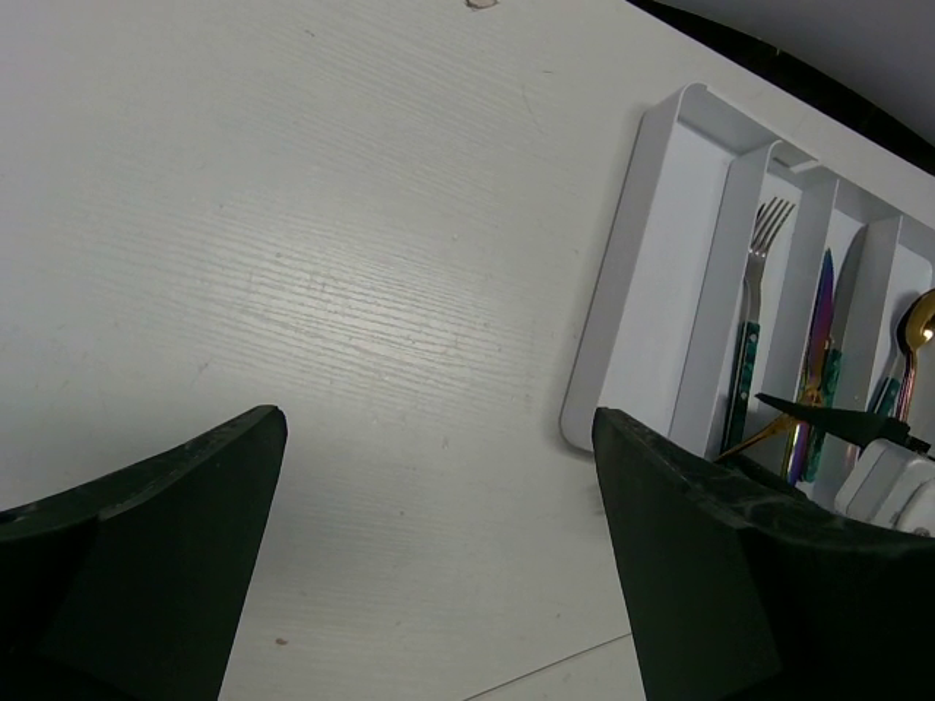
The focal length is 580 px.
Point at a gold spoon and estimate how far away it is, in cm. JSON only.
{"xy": [916, 332], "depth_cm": 50.7}
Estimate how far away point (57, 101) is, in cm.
30.5
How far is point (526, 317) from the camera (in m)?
0.40
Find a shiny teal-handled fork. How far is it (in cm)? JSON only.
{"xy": [775, 212], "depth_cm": 46.5}
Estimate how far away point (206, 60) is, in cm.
33.0
